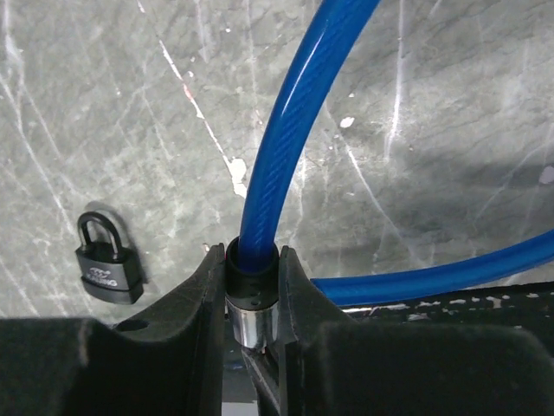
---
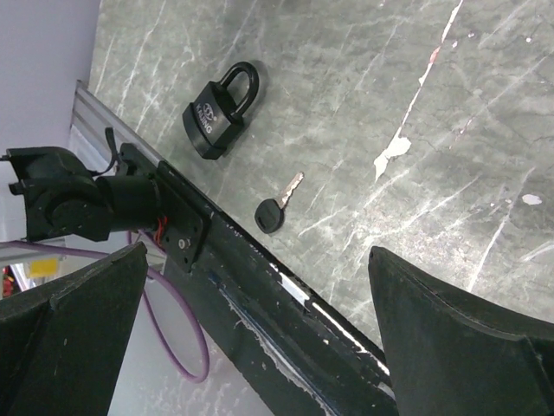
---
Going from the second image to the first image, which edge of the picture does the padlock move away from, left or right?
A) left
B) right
B
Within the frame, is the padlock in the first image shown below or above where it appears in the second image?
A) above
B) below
B
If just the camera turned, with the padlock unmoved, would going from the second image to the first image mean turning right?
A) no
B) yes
B
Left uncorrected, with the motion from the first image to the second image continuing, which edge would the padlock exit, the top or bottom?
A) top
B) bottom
A
